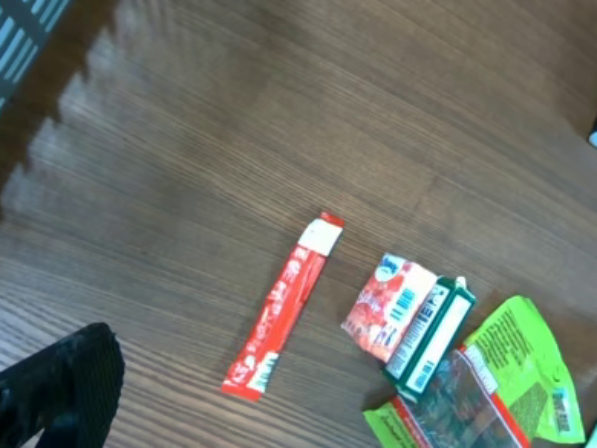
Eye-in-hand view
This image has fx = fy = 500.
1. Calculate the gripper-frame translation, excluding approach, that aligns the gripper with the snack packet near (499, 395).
114 millimetres to the right, 293 millimetres down.
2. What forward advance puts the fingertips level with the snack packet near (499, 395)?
About 233 millimetres.
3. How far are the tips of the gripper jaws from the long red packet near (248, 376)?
About 316 millimetres.
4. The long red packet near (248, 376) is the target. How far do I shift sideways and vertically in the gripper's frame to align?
91 millimetres to the left, 230 millimetres down.
